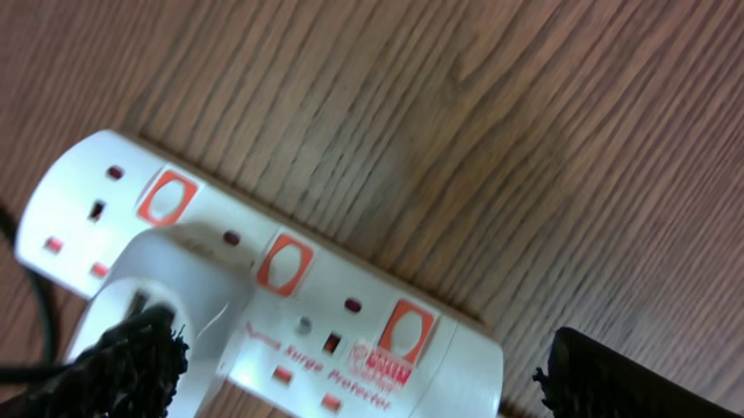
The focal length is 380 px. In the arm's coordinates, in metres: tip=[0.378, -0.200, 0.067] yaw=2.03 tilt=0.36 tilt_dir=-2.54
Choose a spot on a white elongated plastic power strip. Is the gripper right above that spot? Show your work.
White elongated plastic power strip: at (357, 350)
Where the gripper would land: (376, 286)
Offset right in the picture ≈ -0.007 m
Offset up in the picture ≈ -0.025 m
Picture right, in the arm's axes = (cos(yaw), sin(yaw)) = (cos(2.03), sin(2.03)) = (-0.443, 0.896)
Picture up, in the arm's axes = (-sin(yaw), cos(yaw)) = (-0.896, -0.443)
Move = offset right × picture right + offset up × picture up = -0.007 × (-0.443, 0.896) + (-0.025) × (-0.896, -0.443) = (0.026, 0.005) m
Target = tip + move = (0.378, -0.200) + (0.026, 0.005) = (0.404, -0.195) m
Distance to move = √(0.026² + 0.005²) = 0.026 m
Lined up (within 0.02 m)? 0.026 ≥ 0.02, so no
